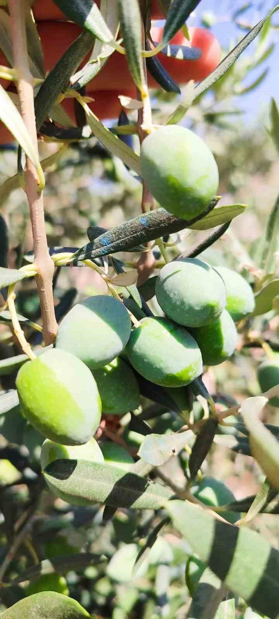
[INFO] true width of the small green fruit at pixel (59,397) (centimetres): 2
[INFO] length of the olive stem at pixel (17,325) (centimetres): 2
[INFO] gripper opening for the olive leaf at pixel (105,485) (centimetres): 1
